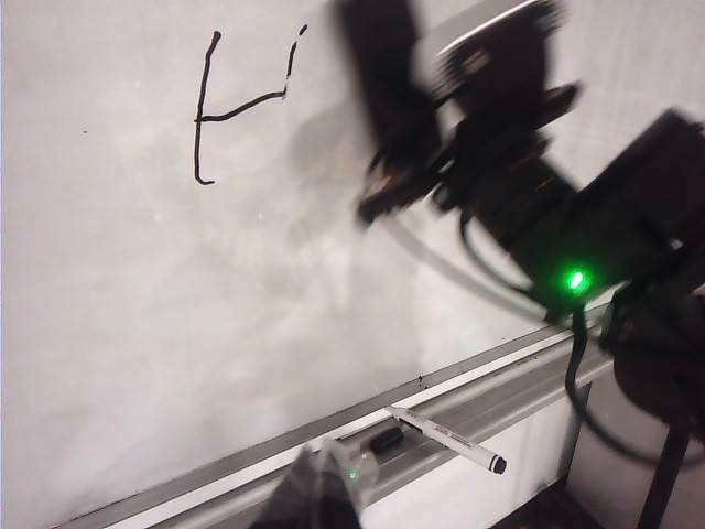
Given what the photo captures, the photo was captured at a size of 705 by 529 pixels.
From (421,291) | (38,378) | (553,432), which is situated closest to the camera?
(38,378)

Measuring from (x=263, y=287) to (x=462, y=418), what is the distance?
0.263 meters

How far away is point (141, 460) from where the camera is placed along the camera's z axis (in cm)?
36.8

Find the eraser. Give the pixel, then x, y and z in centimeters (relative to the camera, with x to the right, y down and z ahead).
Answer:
(386, 99), at (1.6, -10.8, 32.6)

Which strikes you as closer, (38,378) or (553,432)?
(38,378)

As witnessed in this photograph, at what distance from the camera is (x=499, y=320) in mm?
581

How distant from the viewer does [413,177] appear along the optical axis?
298 mm

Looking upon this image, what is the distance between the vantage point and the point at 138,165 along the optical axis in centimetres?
29.7

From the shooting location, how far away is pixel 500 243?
29.7cm

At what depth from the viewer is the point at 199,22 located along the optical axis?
0.944ft

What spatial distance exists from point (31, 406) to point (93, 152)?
0.162 meters

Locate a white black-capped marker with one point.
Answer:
(446, 438)

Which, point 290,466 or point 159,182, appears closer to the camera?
point 159,182

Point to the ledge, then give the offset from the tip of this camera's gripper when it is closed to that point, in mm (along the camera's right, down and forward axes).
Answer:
[221, 477], offset (-104, 133, 312)

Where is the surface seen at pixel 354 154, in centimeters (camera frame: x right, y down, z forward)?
(-0.6, -8.5, 38.1)

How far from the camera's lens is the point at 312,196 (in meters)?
0.374

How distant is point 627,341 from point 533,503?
1.522 metres

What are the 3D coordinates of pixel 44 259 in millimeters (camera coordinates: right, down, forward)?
(-181, -4, 287)

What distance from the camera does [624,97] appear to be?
55.1 centimetres

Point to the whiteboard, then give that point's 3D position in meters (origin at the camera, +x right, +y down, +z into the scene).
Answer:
[144,320], at (-0.144, 0.036, 0.333)

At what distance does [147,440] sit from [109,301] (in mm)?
115
